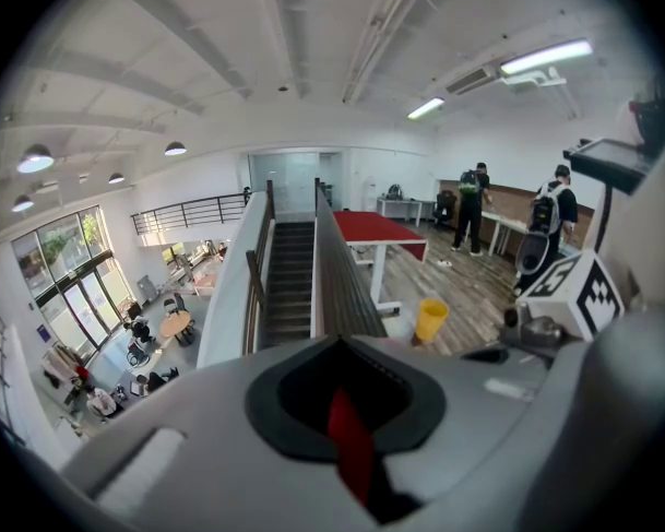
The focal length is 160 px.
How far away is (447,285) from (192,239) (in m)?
5.845

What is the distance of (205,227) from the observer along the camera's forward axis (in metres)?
3.787

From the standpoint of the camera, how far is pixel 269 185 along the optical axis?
3521mm

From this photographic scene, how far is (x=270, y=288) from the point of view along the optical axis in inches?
126.87

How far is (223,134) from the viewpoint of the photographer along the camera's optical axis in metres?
2.879

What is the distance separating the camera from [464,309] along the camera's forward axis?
1237mm

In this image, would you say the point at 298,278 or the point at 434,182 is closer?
the point at 298,278

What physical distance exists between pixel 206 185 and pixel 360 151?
410.3 cm

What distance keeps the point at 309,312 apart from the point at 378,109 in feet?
16.445

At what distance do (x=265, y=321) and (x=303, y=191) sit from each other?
4.025m

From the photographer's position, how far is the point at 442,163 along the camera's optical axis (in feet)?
11.116

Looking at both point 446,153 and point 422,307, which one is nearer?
point 422,307

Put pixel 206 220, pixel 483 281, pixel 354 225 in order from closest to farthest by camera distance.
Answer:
1. pixel 354 225
2. pixel 483 281
3. pixel 206 220

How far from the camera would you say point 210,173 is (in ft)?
10.757

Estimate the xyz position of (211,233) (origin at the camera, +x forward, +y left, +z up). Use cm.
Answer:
(386.1, 333.6, 86.2)

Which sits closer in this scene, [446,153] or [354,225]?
[354,225]

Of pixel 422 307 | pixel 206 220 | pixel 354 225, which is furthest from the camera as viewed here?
pixel 206 220

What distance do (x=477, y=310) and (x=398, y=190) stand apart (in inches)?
125.55

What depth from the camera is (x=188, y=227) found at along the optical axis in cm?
371.9

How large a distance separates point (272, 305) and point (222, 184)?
333.9cm

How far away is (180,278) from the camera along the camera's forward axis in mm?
5536

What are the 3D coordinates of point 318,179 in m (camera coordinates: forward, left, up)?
(3.602, 0.342, 2.057)

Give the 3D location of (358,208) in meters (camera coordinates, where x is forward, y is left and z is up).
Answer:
(4.211, -0.706, 1.556)
